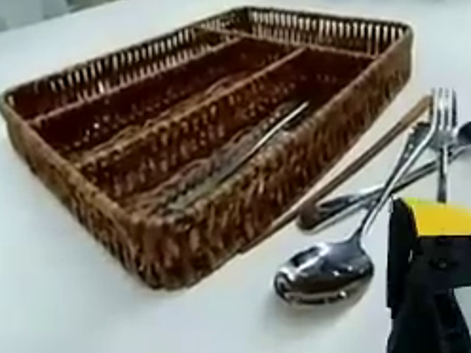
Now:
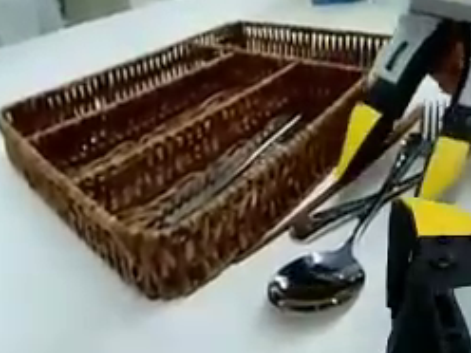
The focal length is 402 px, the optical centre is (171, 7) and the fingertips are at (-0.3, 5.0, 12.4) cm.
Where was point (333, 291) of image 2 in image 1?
[342, 283]
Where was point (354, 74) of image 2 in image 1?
[362, 61]
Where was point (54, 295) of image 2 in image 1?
[54, 283]
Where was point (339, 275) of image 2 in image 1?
[348, 267]
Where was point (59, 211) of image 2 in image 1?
[61, 197]
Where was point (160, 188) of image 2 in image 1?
[164, 175]
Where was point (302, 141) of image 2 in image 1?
[310, 128]
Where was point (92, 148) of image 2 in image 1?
[95, 134]
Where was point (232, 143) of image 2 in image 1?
[238, 129]
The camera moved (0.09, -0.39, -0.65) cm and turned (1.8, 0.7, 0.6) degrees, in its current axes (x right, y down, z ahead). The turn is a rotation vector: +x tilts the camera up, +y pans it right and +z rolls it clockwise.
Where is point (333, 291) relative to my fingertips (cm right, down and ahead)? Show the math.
In image 1: (342, 283)
Lens distortion: large, but it has little effect on this depth
With the camera's turn undone = (342, 283) rotated by (-1.8, -0.7, -0.6) degrees = (343, 299)
Shift in x = 343 − 333 = 10 px
Pixels from centre = 343 − 171 = 172 px
Depth = (focal length × move right − pixels from centre × move ahead) / shift = (402 × 0.09 − 172 × (-0.65)) / 10 = (36.18 − (-111.8)) / 10 = 147.98 / 10 = 14.8 cm
Right of the camera ≈ 7.9 cm
Down from the camera ≈ 13.8 cm
Offset = (right, down, depth) − fingertips = (7.9, 13.8, 14.8) − (-0.3, 5.0, 12.4) = (8.2, 8.8, 2.4) cm
Is that point where the fingertips would close? no
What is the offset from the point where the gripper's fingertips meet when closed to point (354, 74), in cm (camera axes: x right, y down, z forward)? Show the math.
In image 1: (362, 61)
Lens distortion: too large to triangulate
Estimated depth ≈ 32.8 cm
Right of the camera ≈ 16.2 cm
Down from the camera ≈ 6.0 cm
Offset = (right, down, depth) − fingertips = (16.2, 6.0, 32.8) − (-0.3, 5.0, 12.4) = (16.5, 1.0, 20.4) cm
Is that point where the fingertips would close? no
